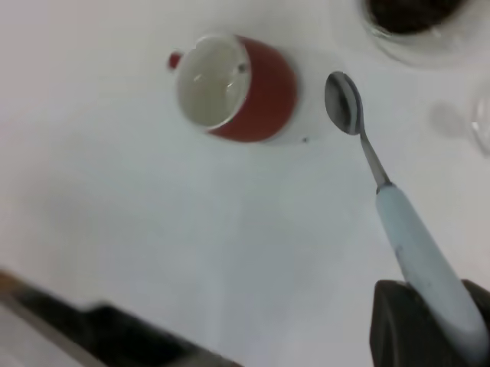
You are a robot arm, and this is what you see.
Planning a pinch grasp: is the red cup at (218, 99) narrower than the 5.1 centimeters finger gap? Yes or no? no
